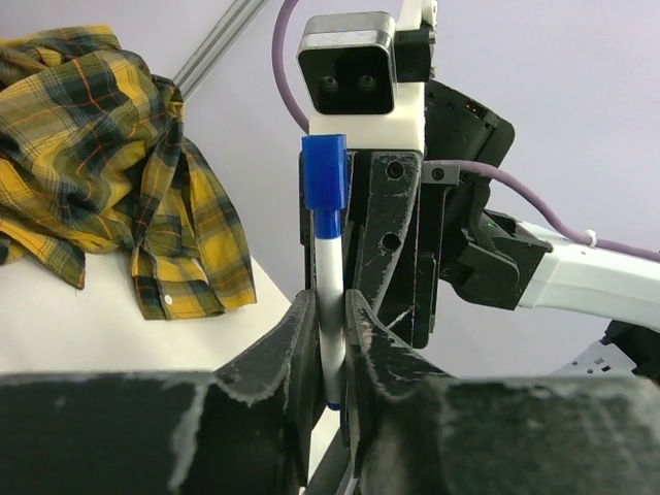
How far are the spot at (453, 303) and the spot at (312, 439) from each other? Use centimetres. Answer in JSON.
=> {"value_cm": 36}
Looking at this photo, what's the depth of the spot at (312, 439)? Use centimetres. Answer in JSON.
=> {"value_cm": 51}
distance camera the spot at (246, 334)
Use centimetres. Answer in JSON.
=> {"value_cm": 56}
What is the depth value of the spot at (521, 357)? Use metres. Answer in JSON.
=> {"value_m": 0.71}
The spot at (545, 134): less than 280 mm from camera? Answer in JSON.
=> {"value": false}
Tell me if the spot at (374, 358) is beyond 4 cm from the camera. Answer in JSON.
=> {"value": true}
